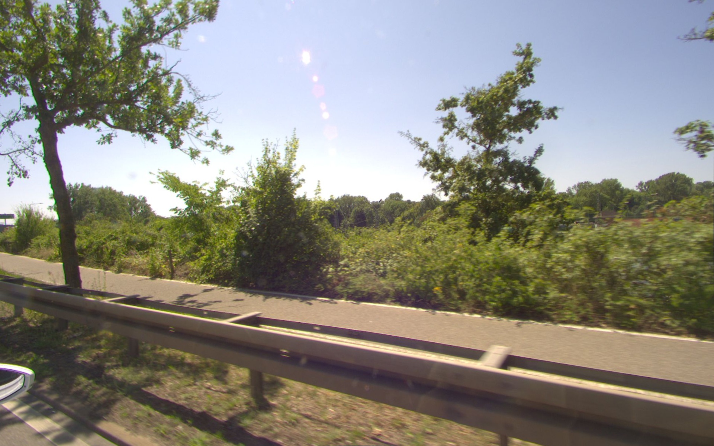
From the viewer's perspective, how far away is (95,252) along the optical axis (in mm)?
13887

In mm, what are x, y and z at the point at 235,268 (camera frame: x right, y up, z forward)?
(-2800, -864, 8381)

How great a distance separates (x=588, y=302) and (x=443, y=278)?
7.33 ft

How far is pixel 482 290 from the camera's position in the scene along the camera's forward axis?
6.02 meters

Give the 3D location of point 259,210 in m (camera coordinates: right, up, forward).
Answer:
(-2.29, 0.44, 8.58)

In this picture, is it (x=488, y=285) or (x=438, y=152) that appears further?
(x=438, y=152)

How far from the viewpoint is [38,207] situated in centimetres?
2218

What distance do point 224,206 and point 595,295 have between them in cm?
1280

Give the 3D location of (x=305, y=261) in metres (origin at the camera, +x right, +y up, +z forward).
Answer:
(-1.10, -0.65, 7.77)

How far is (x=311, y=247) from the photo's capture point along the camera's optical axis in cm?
898

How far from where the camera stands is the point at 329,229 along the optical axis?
9.27 meters

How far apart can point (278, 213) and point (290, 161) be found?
135 cm

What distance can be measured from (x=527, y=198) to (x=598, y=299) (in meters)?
6.81

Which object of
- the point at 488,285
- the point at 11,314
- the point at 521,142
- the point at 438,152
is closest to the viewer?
the point at 488,285

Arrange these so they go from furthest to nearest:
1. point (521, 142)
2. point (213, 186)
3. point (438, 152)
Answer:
1. point (213, 186)
2. point (438, 152)
3. point (521, 142)

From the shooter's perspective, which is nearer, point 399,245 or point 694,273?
point 694,273

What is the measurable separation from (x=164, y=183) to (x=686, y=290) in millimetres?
14108

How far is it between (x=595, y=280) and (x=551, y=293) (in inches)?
27.5

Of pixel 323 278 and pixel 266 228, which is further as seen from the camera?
pixel 266 228

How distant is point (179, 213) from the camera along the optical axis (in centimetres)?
1315

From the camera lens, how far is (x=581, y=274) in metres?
5.01

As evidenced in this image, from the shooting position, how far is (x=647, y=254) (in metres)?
4.78

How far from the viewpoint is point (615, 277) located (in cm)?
519
